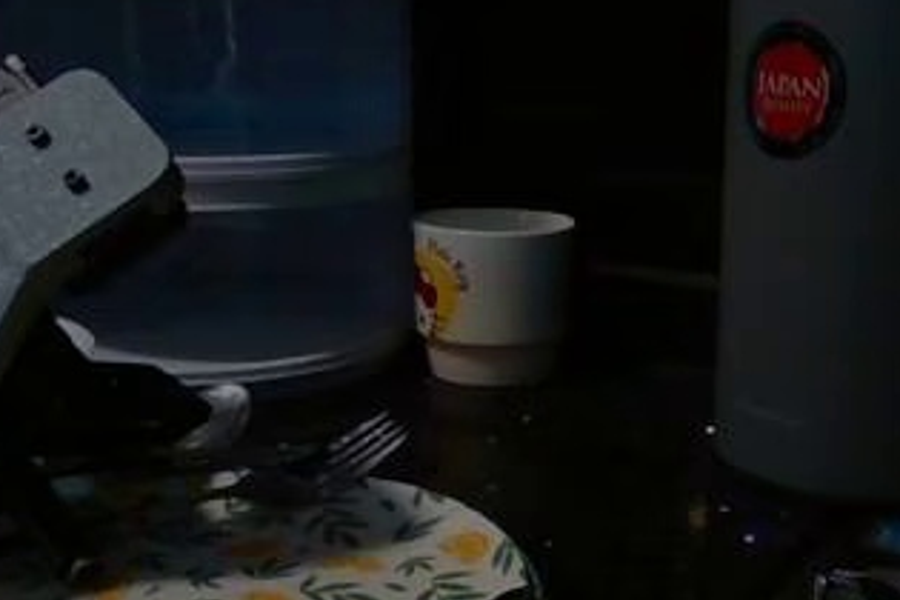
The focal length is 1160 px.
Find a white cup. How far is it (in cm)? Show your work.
Pixel: (492, 264)
Endpoints: (415, 297), (567, 297)
Apparent size = 567 − 415 = 152 px
Actual size ≈ 7.7 cm
Distance = focal length × actual size ÷ apparent size = 1160 × 7.7 ÷ 152 = 58.8 cm
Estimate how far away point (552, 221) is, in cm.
61.7
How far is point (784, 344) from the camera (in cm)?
48.3
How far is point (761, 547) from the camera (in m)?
0.45
